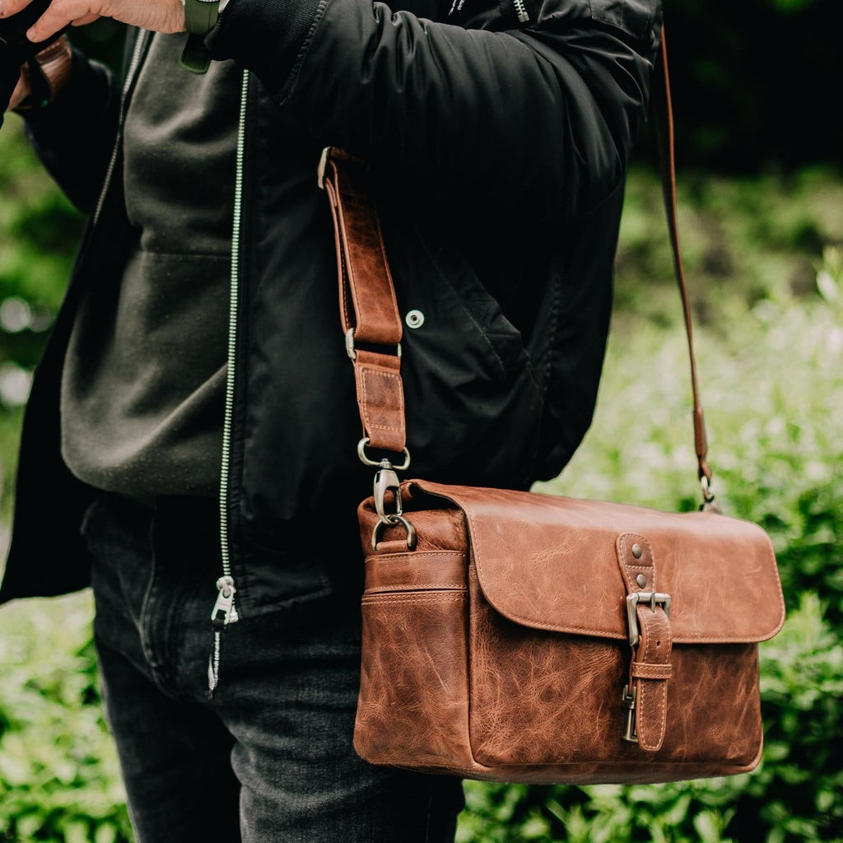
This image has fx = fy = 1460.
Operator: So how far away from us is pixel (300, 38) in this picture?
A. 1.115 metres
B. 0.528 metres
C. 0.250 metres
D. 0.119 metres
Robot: A
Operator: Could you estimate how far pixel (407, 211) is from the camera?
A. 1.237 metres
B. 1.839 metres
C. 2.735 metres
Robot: A
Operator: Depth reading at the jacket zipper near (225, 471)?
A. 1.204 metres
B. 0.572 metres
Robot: A
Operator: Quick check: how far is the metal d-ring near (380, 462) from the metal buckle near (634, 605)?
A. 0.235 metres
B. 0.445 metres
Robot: A
